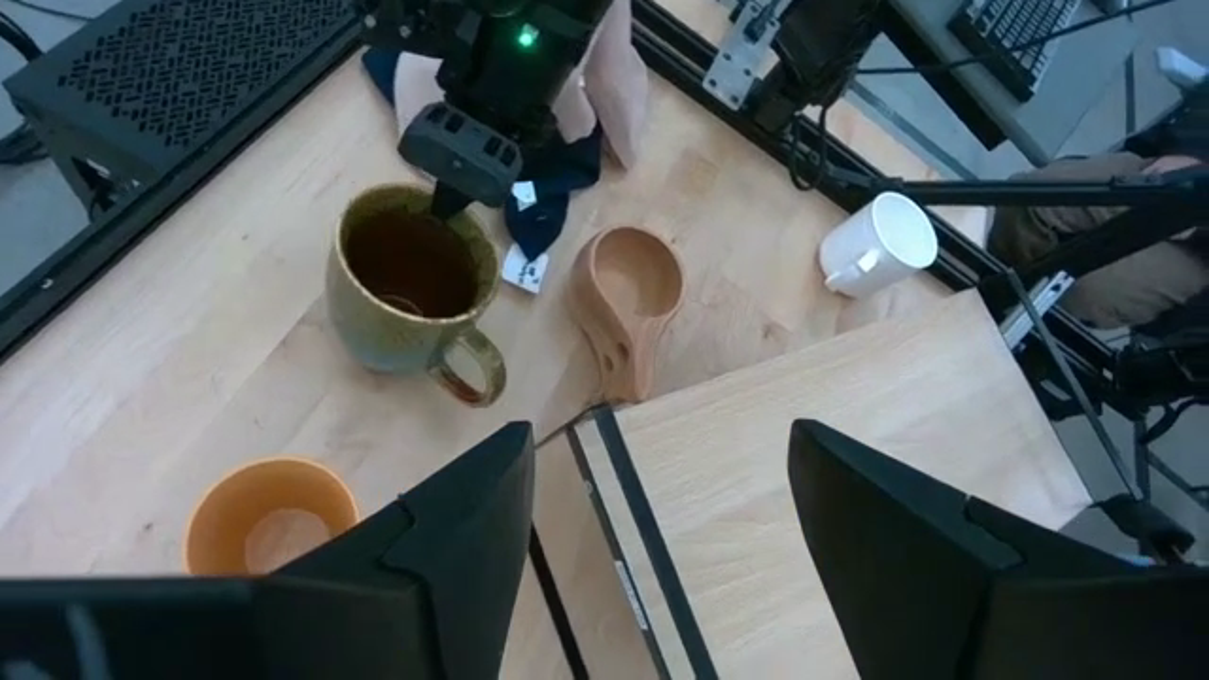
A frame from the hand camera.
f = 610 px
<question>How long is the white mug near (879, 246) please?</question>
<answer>Roughly 0.116 m.</answer>
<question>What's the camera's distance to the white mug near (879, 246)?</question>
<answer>The depth is 0.599 m.</answer>
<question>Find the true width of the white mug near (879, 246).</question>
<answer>My estimate is 0.081 m.</answer>
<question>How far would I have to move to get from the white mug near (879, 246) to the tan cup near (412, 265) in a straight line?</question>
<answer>Looks like 0.439 m.</answer>
